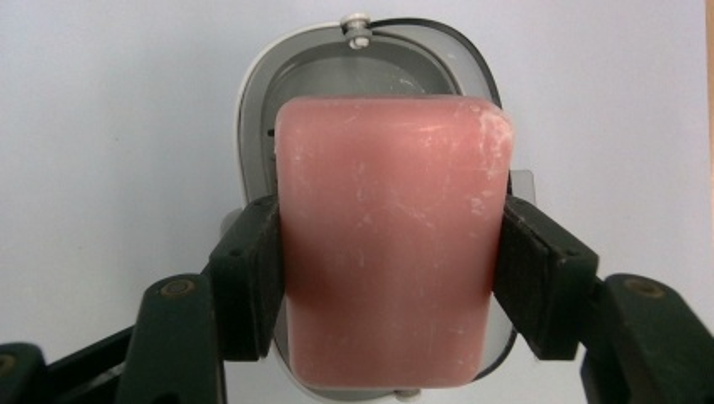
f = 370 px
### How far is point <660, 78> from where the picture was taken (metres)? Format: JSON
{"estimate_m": 0.178}

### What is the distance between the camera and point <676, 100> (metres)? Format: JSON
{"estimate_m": 0.179}

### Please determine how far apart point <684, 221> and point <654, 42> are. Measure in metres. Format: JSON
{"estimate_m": 0.090}

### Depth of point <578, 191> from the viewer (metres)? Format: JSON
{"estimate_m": 0.178}

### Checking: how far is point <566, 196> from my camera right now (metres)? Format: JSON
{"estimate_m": 0.177}

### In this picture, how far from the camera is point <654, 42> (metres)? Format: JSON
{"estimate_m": 0.177}

